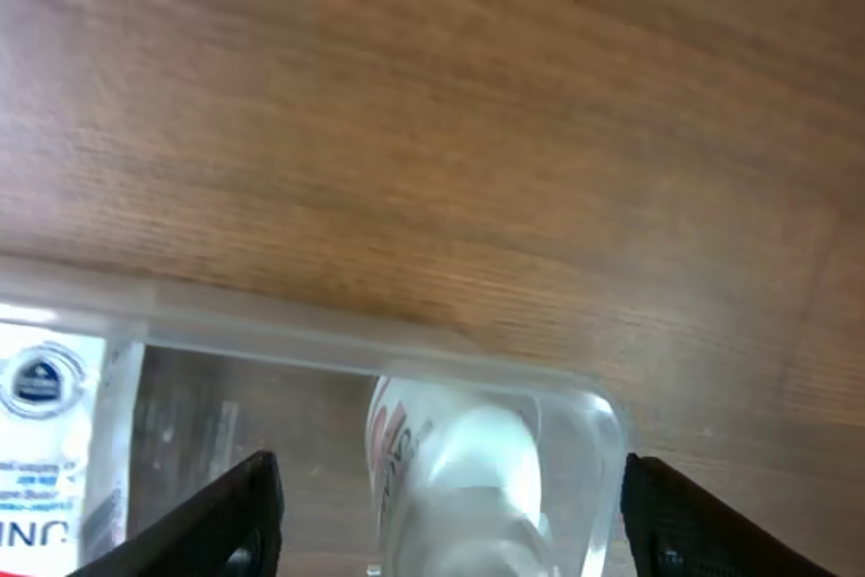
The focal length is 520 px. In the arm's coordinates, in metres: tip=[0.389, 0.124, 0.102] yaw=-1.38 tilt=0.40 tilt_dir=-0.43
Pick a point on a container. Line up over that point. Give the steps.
Container: at (263, 371)
Spot straight below the gripper: (398, 348)
Error right in the image ~ -0.049 m
Error up in the image ~ -0.007 m
Image right, in the arm's axes = (cos(yaw), sin(yaw)) = (cos(-1.38), sin(-1.38)) = (0.190, -0.982)
Image up, in the arm's axes = (-sin(yaw), cos(yaw)) = (0.982, 0.190)
Move = error right * image right + error up * image up = -0.049 * (0.190, -0.982) + (-0.007) * (0.982, 0.190) = (-0.016, 0.047) m
Goal = tip + move = (0.389, 0.124) + (-0.016, 0.047) = (0.373, 0.171) m
Length of the move = sqrt((-0.016)**2 + 0.047**2) = 0.050 m
Lined up to begin with (within 0.02 m)? 0.050 >= 0.02, so no
